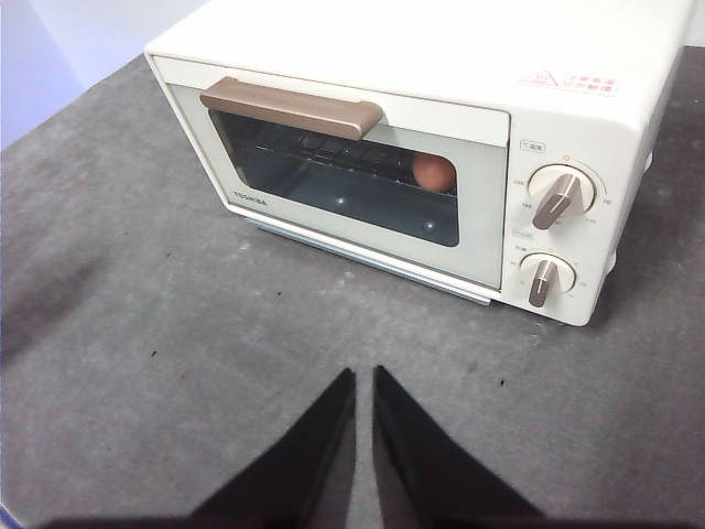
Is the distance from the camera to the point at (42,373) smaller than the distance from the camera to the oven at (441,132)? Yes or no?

No.

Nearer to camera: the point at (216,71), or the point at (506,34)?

The point at (506,34).

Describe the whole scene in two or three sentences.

A white Toshiba toaster oven with a brown door handle and two knobs on its right side sits on a dark grey surface. A reddish-brown, egg-shaped object is visible through the window in its closed door. Dark, blurry gripper tips show at the bottom of the view.

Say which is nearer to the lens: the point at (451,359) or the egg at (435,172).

The egg at (435,172).

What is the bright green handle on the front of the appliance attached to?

The handle is brown rather than bright green, and it is attached to the door.

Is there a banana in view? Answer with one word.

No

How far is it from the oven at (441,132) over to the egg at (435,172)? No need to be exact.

0.04 m.

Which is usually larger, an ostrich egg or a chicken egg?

An ostrich egg is usually much larger than a chicken egg.

